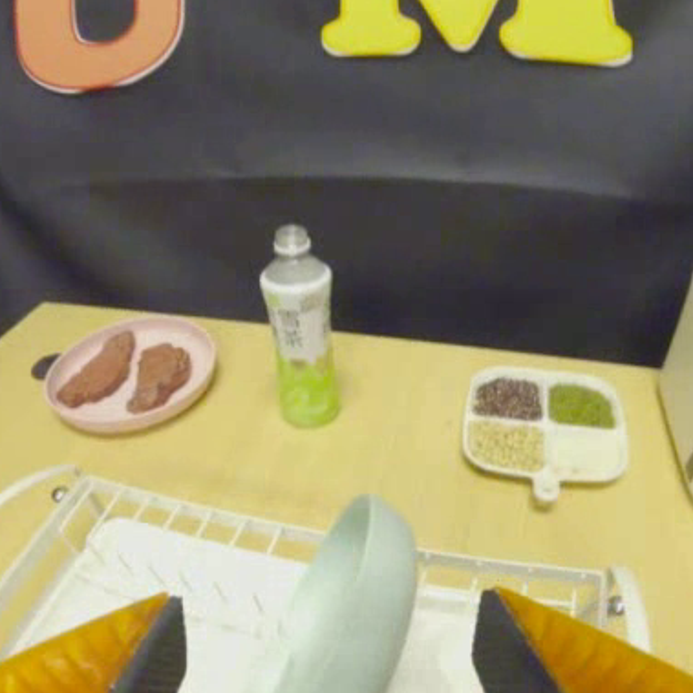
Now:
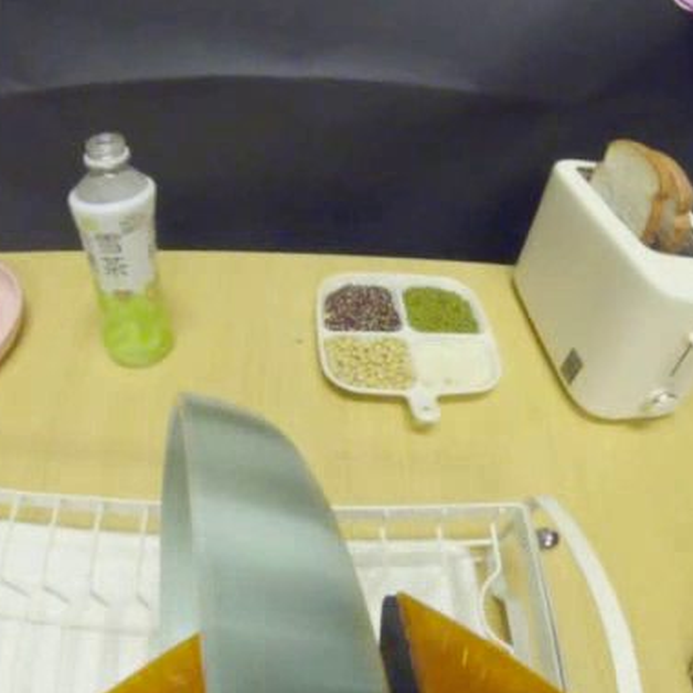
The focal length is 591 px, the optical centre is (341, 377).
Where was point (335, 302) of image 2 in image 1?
[485, 391]
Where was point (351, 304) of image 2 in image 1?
[500, 394]
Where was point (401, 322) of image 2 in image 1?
[542, 414]
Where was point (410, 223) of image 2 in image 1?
[574, 323]
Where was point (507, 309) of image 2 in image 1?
[646, 410]
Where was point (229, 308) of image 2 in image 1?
[391, 387]
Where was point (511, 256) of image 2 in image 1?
[657, 360]
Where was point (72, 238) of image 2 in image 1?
[261, 312]
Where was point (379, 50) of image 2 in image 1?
[541, 156]
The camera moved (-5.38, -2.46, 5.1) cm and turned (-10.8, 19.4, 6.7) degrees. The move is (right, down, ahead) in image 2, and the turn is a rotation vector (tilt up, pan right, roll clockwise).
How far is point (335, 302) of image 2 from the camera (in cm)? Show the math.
In image 1: (485, 391)
Lens distortion: too large to triangulate
Depth by eye ≈ 57.4 cm
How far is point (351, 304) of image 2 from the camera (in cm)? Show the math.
In image 1: (500, 394)
Lens distortion: too large to triangulate
Depth by eye ≈ 57.3 cm
